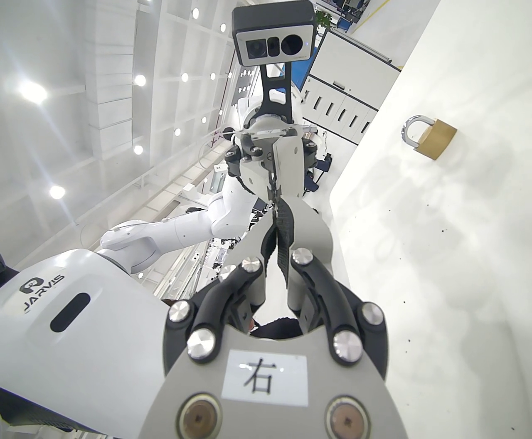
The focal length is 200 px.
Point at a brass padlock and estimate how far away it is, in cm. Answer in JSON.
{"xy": [432, 139], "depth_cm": 25.0}
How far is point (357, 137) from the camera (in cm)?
189.4
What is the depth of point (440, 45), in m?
0.32
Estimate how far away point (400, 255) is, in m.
0.27
